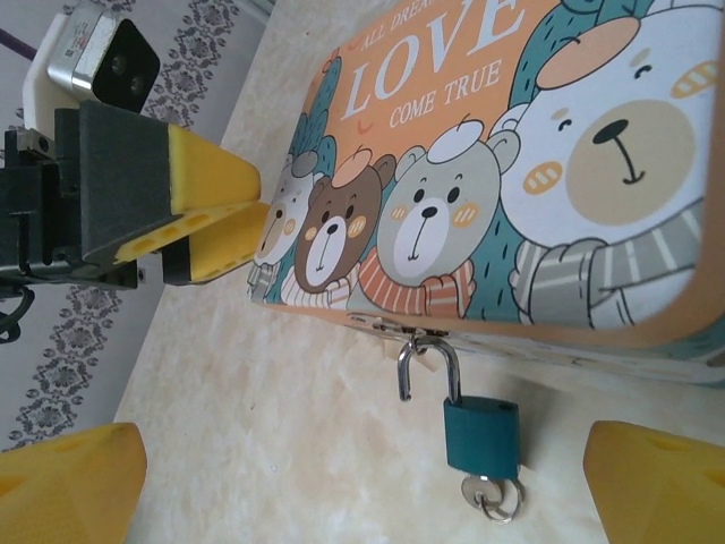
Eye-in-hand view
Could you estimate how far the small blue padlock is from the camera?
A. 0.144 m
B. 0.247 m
A
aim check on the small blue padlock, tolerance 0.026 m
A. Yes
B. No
B
